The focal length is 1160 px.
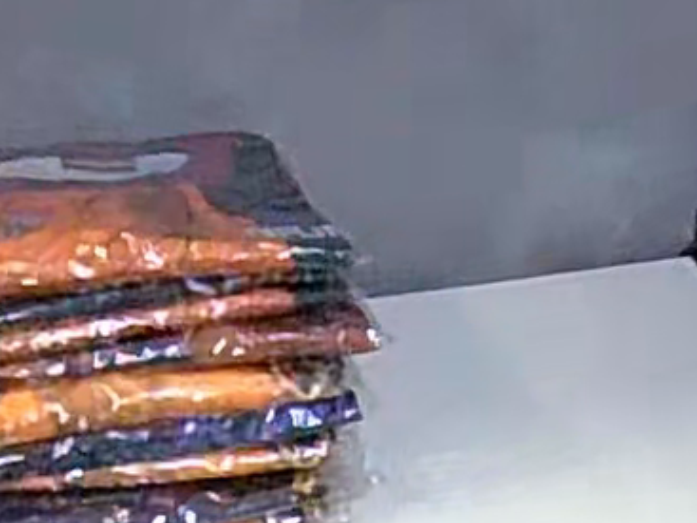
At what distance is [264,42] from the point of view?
71.7cm

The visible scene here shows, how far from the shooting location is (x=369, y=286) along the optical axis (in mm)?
772

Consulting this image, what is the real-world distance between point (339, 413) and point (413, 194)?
8.86 inches

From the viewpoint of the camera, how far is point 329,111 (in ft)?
2.425

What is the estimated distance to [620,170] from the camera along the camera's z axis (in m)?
0.810

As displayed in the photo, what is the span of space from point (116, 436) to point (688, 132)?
463mm

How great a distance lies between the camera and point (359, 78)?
0.740 m

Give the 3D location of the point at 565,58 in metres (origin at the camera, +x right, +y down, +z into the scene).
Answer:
(0.144, -0.135, 0.778)

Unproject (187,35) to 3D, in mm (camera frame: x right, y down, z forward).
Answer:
(-99, -138, 710)

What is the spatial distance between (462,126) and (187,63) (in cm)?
18.7

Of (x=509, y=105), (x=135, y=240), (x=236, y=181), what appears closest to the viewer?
(x=135, y=240)

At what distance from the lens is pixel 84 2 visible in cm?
69.5

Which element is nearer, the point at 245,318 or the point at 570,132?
the point at 245,318

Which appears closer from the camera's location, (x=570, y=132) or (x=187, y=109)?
(x=187, y=109)

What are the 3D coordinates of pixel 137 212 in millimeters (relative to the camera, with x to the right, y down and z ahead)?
(-98, -23, 539)

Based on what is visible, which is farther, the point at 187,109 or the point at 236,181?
the point at 187,109

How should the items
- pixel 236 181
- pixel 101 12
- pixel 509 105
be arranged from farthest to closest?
1. pixel 509 105
2. pixel 101 12
3. pixel 236 181

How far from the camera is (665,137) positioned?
2.647ft

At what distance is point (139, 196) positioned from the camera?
0.560m

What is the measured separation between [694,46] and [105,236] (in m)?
0.455

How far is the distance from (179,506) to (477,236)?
31.7cm

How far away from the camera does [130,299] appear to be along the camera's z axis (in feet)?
1.768

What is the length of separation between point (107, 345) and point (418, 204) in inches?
11.63
